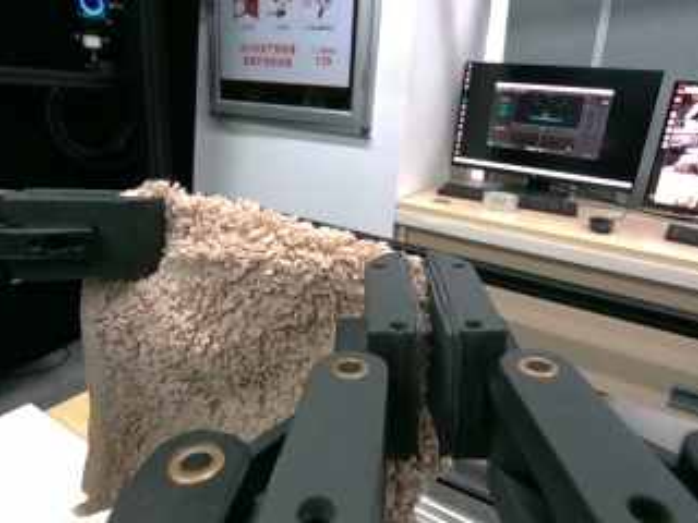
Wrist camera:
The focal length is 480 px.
<question>I'd like the distance from the camera to pixel (278, 345). I need it in cm. Roughly is fine.</question>
<answer>13 centimeters</answer>
<question>What depth would a depth sensor at the camera report for pixel (576, 317)? I need it in cm. Roughly is fine.</question>
<answer>125 centimeters</answer>
<question>I need to know which is nearer the camera, pixel (548, 288) or pixel (166, 186).</question>
<answer>Pixel (166, 186)</answer>
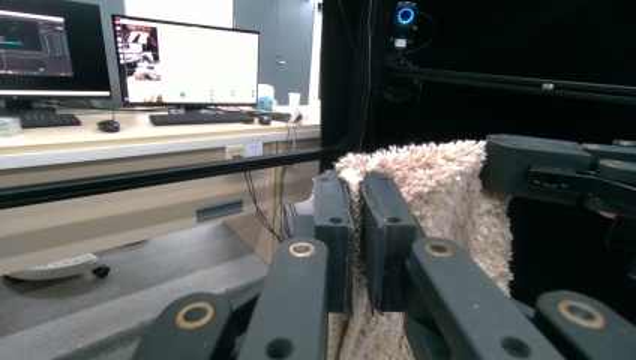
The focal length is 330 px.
<question>I'd like the distance from the camera to pixel (209, 111). I need it in cm. Roughly is fine.</question>
<answer>158 centimeters</answer>
<question>What depth would a depth sensor at the camera report for pixel (563, 77)? I need it in cm. Roughly is fine.</question>
<answer>88 centimeters</answer>
<question>I need to know which is nearer the camera, pixel (381, 300) or pixel (216, 27).</question>
<answer>Pixel (381, 300)</answer>
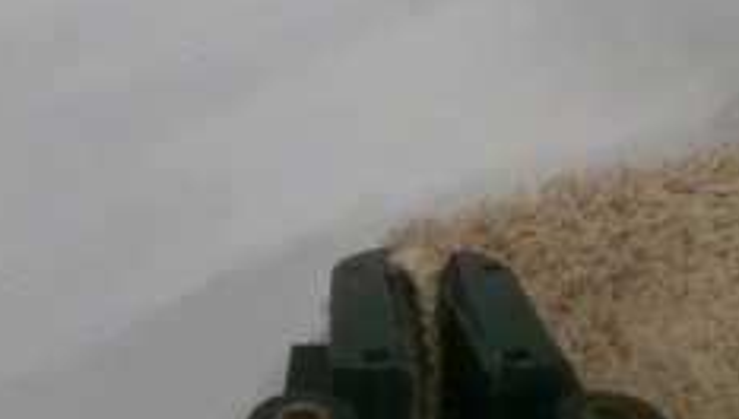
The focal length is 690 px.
<question>I'd like the distance from the camera to pixel (36, 214). I need it in cm. Roughly is fine.</question>
<answer>11 centimeters</answer>
<question>What depth would a depth sensor at the camera report for pixel (36, 331)? I need it in cm. Roughly is fine.</question>
<answer>10 centimeters</answer>
<question>I need to know which is nearer the camera, pixel (220, 150) or pixel (696, 376).</question>
<answer>Pixel (696, 376)</answer>
